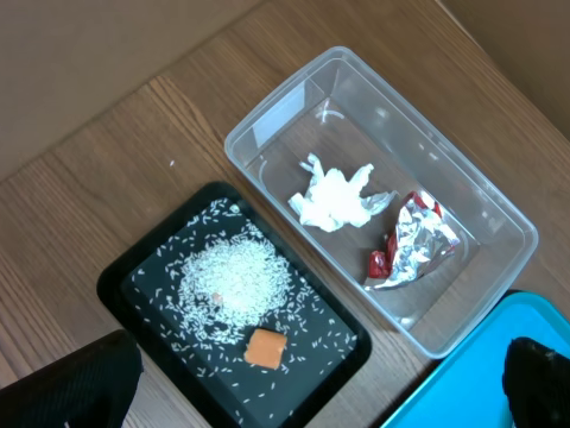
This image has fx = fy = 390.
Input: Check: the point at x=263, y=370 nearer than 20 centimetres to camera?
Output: No
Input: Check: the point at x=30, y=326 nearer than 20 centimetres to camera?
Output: No
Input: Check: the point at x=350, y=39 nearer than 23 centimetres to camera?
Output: No
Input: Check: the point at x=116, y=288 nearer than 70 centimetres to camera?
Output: Yes
